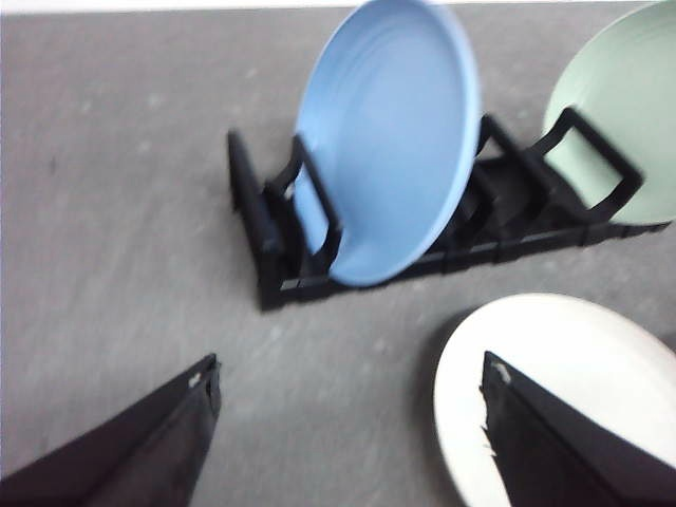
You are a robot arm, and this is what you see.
The point at (116, 274) is it farther from camera than the point at (488, 19)? Return JSON.
=> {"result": false}
How much distance lies between the point at (593, 398) and the white plate at (576, 358), point to point in mm? Roughly is fine. Return JSON.
=> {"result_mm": 31}
I'd like to know how much farther the point at (593, 398) is than the point at (207, 395) from where the camera is. (Unit: mm) Roughly is fine. Return JSON.
=> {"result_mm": 239}
Find the depth of the white plate at (576, 358). (Unit: mm) Roughly is fine. Return JSON.
=> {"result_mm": 368}
Check whether the distance from the camera to the point at (559, 325) exceeds 200mm. Return JSON.
=> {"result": true}
For the point at (209, 380) and the point at (275, 388), whose distance to the camera is larger? Return JSON.
=> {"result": "point at (275, 388)"}
Using depth, how far is the point at (488, 19) from the point at (116, 274) in mm? Roughly is fine. Return JSON.
=> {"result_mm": 646}
